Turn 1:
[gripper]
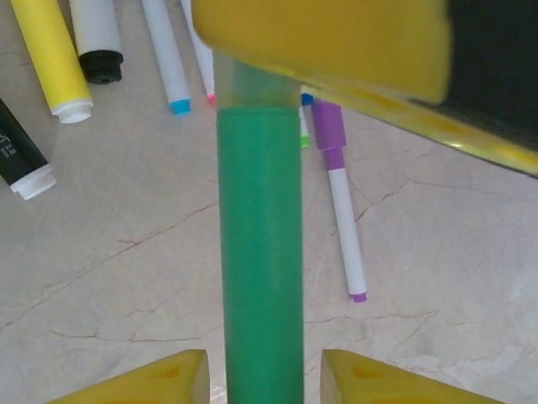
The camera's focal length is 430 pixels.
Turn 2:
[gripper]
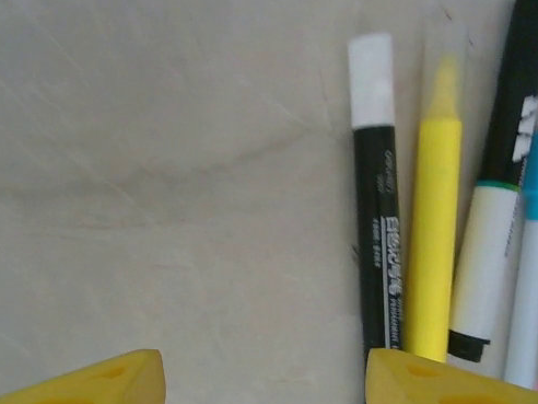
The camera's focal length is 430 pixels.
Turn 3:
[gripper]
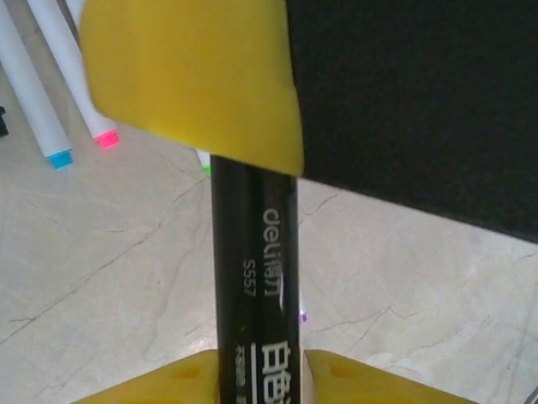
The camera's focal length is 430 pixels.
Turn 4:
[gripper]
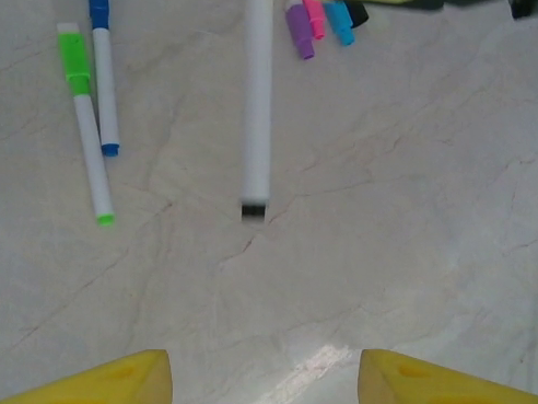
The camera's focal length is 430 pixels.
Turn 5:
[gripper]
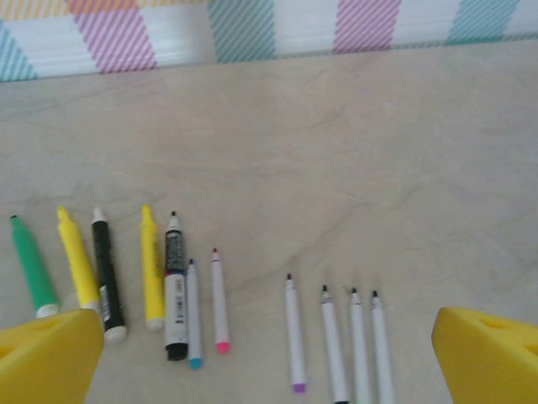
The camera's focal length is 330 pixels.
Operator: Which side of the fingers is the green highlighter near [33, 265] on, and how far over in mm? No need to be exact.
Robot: left: 199 millimetres
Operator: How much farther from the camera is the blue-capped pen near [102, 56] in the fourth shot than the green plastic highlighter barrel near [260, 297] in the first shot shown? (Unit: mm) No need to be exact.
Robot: 160 millimetres
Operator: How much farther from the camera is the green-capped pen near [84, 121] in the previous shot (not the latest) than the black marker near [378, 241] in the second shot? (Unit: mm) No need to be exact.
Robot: 86 millimetres
